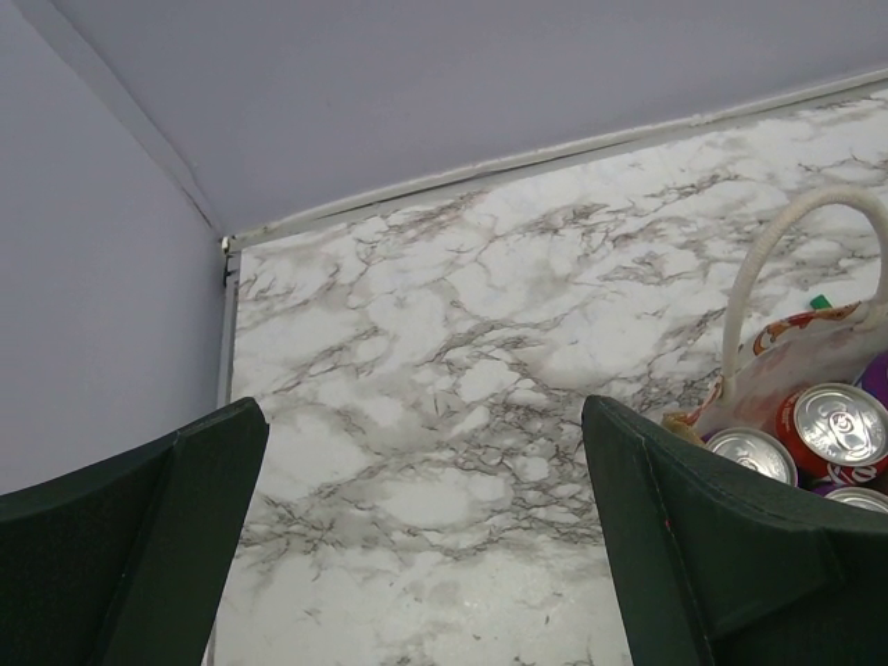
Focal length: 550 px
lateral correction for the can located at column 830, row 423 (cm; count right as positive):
24
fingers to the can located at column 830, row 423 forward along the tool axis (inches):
4
